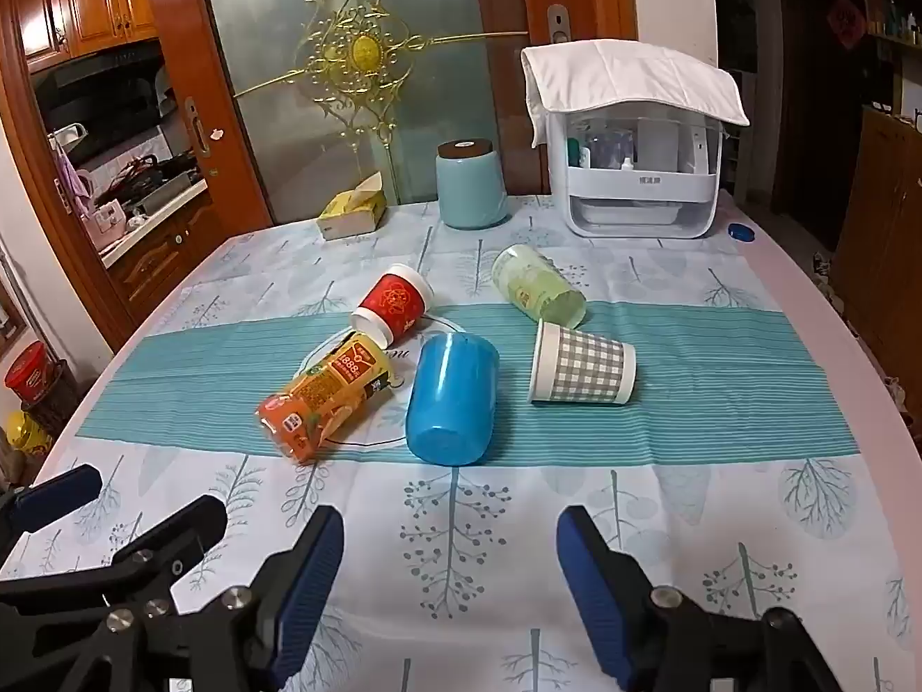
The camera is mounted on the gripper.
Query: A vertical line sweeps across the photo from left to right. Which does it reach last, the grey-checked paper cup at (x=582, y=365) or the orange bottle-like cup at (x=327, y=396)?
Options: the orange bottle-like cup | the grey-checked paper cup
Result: the grey-checked paper cup
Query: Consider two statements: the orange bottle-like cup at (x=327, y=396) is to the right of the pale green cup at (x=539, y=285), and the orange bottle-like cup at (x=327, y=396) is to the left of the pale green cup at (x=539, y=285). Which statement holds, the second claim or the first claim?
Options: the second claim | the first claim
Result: the second claim
